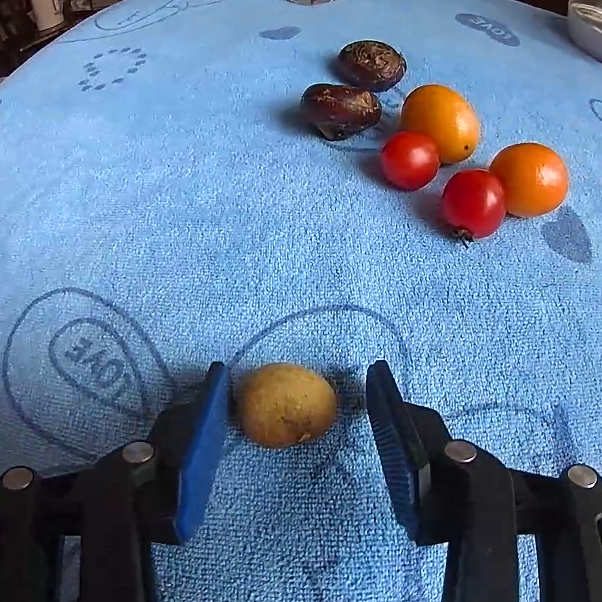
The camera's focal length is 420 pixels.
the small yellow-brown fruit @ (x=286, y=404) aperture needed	27 mm
